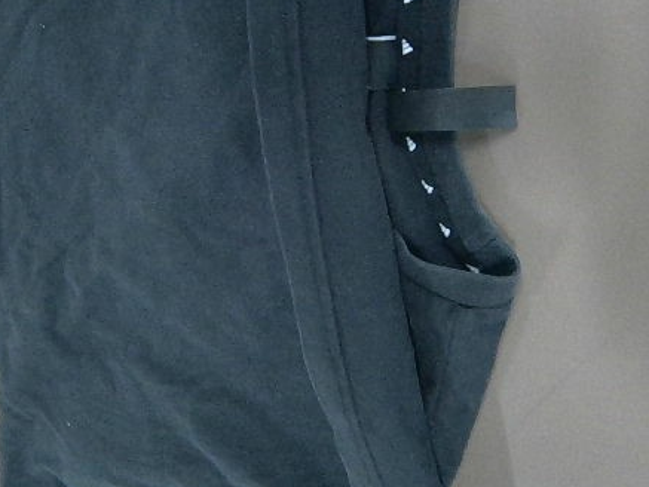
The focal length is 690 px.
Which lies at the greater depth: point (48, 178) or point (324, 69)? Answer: Point (48, 178).
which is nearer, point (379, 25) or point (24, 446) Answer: Point (379, 25).
